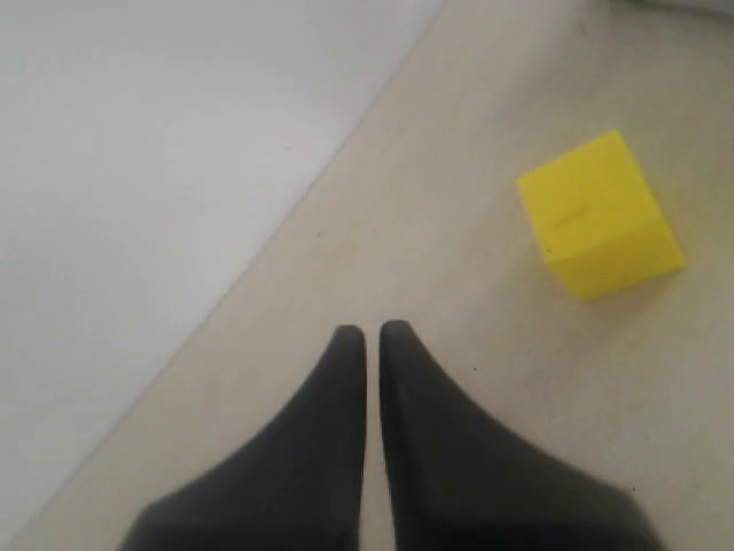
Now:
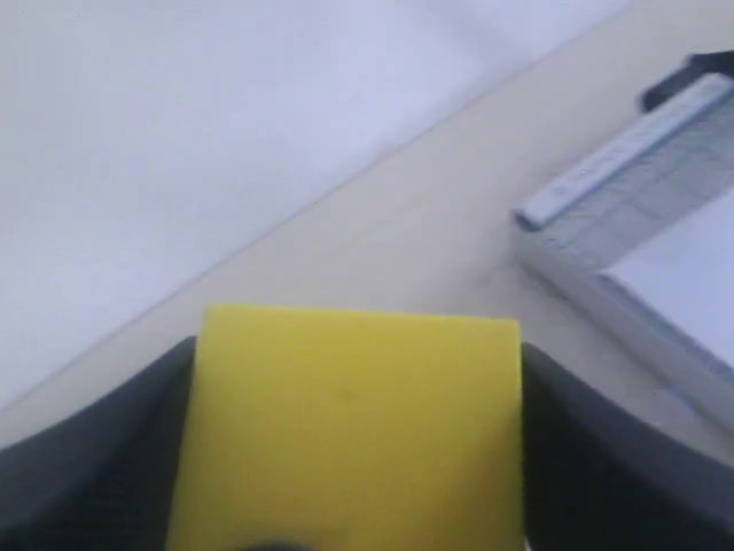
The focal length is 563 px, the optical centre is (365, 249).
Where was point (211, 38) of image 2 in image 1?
out of view
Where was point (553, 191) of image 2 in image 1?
out of view
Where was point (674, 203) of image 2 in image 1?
out of view
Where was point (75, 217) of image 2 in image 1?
[276, 108]
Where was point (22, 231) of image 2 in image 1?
[246, 124]
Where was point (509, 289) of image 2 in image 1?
[626, 74]
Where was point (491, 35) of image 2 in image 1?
out of view
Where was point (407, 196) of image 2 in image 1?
[523, 37]
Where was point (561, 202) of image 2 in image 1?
out of view
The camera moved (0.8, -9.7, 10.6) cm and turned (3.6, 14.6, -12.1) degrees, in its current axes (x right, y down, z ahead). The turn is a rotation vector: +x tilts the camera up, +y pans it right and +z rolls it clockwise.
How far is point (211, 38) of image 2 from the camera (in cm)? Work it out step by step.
Same point in image 1: out of view, so can't triangulate
Depth ≈ 33.8 cm
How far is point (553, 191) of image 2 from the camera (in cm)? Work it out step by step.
Same point in image 1: out of view, so can't triangulate
Depth ≈ 35.8 cm
